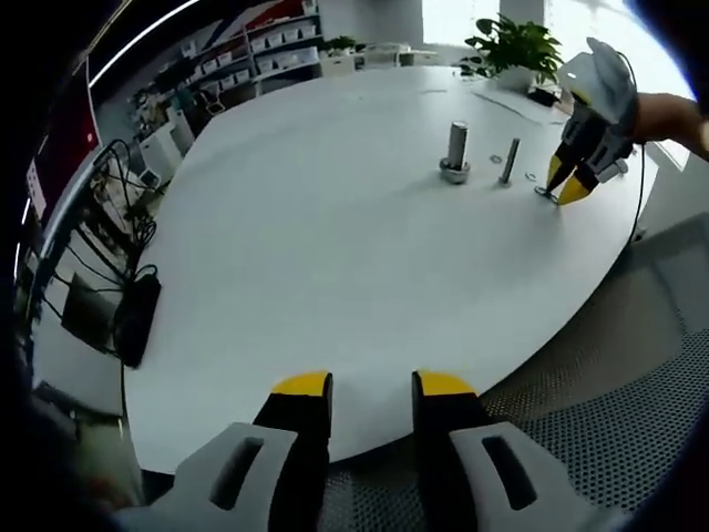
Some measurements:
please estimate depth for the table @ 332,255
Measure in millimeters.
Roughly 196 millimeters from the viewpoint.
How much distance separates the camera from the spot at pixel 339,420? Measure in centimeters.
It's 12.5 centimeters away.
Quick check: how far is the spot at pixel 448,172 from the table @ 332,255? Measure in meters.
It's about 0.152 meters.
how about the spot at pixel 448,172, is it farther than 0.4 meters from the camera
Nope
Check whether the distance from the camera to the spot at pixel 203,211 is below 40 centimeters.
Yep
